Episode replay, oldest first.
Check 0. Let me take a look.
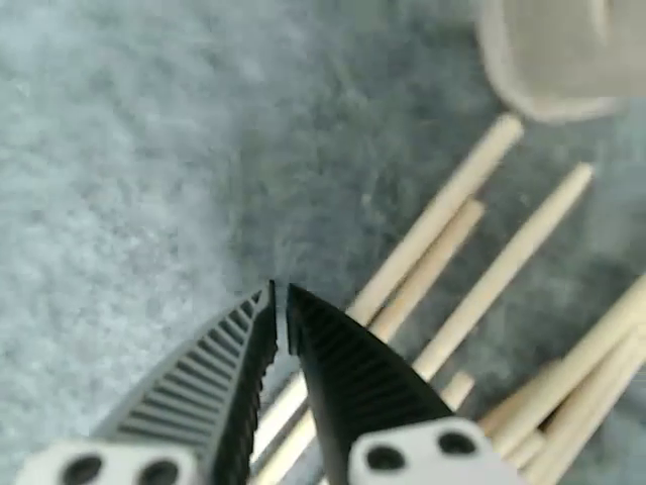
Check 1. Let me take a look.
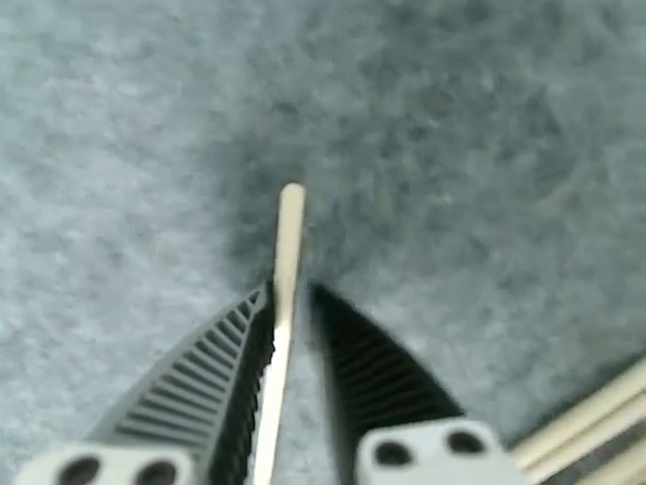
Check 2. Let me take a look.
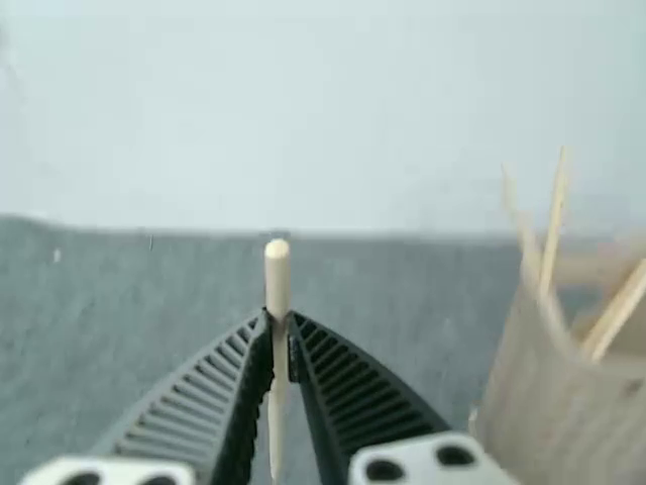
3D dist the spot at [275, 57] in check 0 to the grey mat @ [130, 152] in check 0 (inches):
1.9
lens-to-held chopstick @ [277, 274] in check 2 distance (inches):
4.6
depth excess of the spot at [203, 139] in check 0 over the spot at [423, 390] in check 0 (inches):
1.4
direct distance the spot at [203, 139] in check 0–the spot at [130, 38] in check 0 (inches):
1.2
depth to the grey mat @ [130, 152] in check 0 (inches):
5.0
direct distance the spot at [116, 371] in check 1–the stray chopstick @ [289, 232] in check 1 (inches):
2.6
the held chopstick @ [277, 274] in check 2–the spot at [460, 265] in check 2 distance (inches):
16.0
